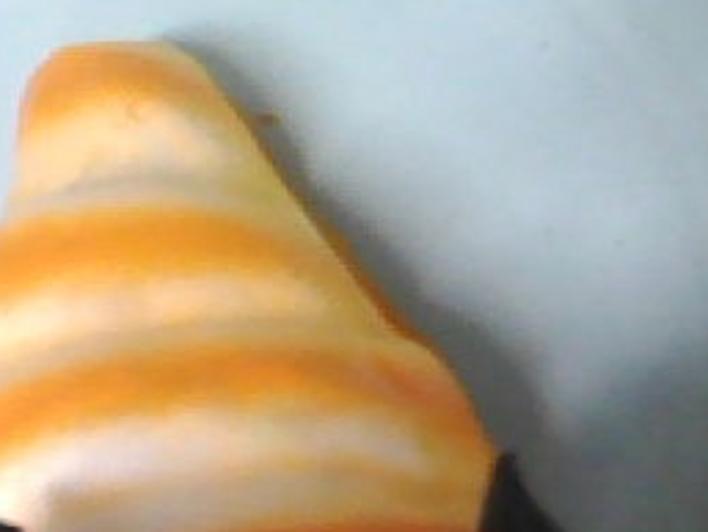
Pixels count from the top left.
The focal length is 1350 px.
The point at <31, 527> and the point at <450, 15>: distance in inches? 3.7
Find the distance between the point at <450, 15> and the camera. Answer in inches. 7.2
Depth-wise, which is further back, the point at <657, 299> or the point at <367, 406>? point at <657, 299>
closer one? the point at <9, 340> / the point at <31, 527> point at <31, 527>
